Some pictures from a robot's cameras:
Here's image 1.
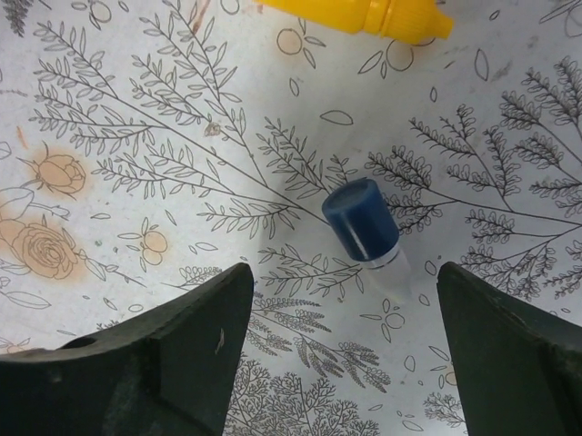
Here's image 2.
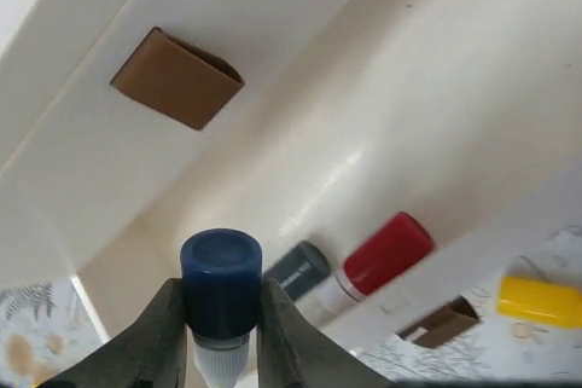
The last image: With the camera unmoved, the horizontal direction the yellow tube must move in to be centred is left.
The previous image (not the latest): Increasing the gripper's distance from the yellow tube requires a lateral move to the left.
